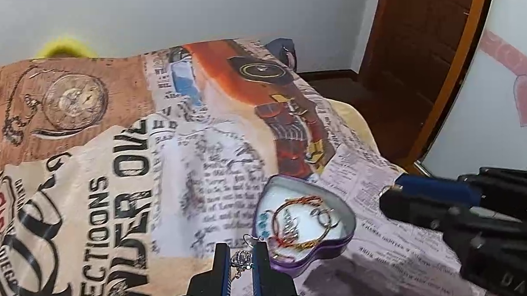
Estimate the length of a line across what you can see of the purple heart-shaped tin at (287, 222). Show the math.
Real span ≈ 9.3 cm
Edges: (256, 208), (344, 249)
Apparent span = √((344 - 256)² + (249 - 208)²) = 97 px
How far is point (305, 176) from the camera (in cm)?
32.7
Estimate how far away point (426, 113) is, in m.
1.498
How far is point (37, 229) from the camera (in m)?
0.209
